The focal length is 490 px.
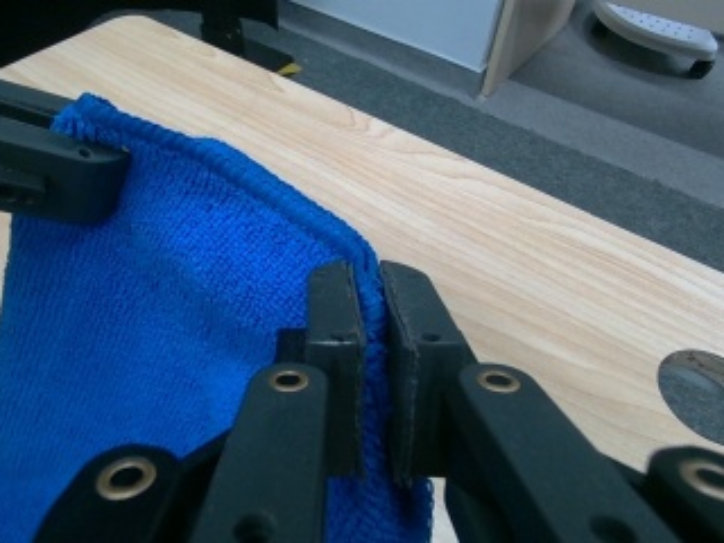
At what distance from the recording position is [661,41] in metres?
1.51

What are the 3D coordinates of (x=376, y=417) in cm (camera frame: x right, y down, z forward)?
(0.2, 2.5, 8.4)

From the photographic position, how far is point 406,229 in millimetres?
305

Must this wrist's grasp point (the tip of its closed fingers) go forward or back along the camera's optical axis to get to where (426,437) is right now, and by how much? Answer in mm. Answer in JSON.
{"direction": "back", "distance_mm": 35}

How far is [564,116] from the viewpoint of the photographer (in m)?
1.41

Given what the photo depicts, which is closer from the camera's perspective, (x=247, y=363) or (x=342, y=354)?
(x=342, y=354)

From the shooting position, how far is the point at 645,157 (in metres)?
1.31

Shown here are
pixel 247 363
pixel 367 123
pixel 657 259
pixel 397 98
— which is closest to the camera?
pixel 247 363

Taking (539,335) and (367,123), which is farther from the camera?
(367,123)

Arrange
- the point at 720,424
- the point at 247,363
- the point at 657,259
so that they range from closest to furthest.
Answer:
the point at 247,363
the point at 720,424
the point at 657,259

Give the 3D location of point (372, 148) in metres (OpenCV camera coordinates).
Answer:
(0.007, -0.088, 0.353)

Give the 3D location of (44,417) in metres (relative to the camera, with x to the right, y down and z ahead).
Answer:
(-0.092, 0.042, 0.134)

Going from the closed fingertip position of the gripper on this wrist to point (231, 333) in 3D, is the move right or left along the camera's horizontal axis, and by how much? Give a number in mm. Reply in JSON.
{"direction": "left", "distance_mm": 28}

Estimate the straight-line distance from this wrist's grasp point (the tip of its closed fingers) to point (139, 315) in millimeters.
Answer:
56

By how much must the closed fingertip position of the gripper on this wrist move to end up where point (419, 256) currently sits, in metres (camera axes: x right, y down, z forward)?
(0.034, -0.015, 0.180)

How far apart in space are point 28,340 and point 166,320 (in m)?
0.04

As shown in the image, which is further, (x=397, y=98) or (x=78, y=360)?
(x=397, y=98)

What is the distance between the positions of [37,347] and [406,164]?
0.874ft

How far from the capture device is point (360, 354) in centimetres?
7.3

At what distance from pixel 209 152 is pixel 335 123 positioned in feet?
0.89

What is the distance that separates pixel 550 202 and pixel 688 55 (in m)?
1.55

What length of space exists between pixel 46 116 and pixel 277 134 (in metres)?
0.24

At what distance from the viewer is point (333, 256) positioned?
10.0 centimetres

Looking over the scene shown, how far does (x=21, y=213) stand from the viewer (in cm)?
11.7

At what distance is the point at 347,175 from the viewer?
33.4 centimetres

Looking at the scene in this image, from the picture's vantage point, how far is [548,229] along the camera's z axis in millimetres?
314

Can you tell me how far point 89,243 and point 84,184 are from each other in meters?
0.01
